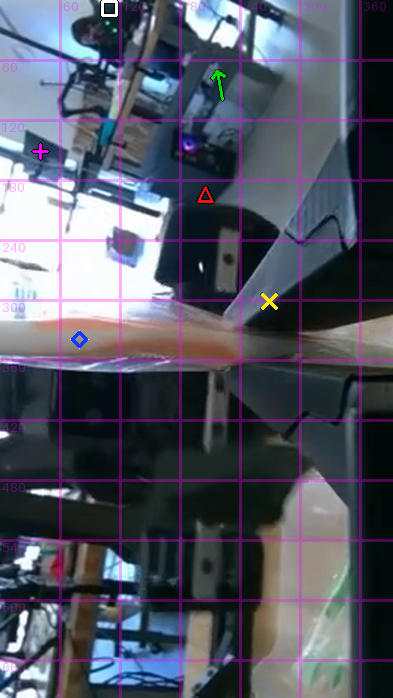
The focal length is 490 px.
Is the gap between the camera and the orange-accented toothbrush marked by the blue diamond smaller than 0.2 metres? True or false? true
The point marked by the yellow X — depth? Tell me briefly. Maybe 0.08 metres.
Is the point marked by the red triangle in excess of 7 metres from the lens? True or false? false
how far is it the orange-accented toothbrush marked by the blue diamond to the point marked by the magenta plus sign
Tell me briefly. They're about 4.53 metres apart.
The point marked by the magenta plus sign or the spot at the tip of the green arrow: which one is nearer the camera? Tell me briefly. Going with the spot at the tip of the green arrow.
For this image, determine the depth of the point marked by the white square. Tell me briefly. The depth is 3.36 metres.
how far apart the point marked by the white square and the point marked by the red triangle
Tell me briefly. 1.34 metres
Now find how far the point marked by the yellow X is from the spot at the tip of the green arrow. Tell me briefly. Roughly 3.61 metres in a straight line.
